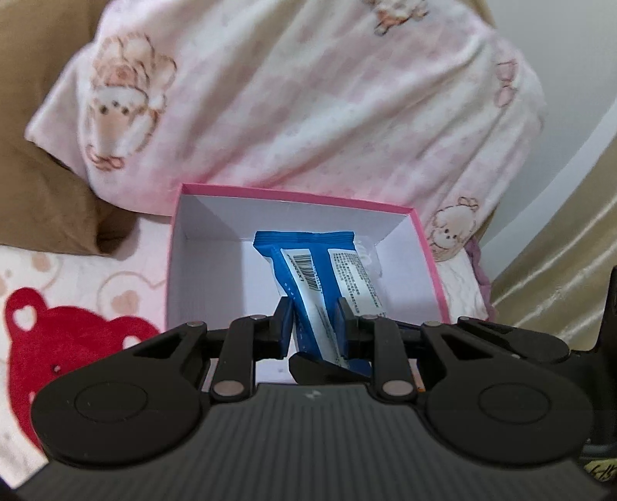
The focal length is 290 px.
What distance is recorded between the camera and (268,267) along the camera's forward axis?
36.9 centimetres

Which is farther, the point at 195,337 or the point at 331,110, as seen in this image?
the point at 331,110

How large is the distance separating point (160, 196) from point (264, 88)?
0.161 meters

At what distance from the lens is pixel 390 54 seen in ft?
0.824

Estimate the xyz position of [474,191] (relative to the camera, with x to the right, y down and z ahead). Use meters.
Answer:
(0.250, -0.074, 0.385)

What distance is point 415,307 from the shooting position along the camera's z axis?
1.137ft

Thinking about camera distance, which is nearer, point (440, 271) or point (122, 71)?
point (122, 71)

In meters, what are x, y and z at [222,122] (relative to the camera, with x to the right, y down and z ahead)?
(-0.087, -0.116, 0.258)

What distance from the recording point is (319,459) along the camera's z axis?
0.041 m

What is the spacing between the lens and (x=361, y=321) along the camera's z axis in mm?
106

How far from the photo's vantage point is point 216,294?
12.89 inches

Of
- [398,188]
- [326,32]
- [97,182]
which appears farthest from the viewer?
[398,188]

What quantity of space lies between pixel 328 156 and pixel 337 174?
0.097 ft

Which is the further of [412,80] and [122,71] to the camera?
[412,80]

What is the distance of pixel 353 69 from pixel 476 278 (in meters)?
0.442

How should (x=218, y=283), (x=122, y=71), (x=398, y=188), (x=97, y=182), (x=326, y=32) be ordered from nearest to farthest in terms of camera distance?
(x=122, y=71)
(x=326, y=32)
(x=97, y=182)
(x=218, y=283)
(x=398, y=188)

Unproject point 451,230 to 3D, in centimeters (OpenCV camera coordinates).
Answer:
(22.3, -1.5, 42.0)

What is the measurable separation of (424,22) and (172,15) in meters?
0.255

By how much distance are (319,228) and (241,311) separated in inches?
5.62

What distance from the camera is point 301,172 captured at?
330 mm

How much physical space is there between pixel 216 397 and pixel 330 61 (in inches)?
11.42

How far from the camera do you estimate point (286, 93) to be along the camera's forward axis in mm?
260

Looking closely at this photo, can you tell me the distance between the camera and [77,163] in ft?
0.748
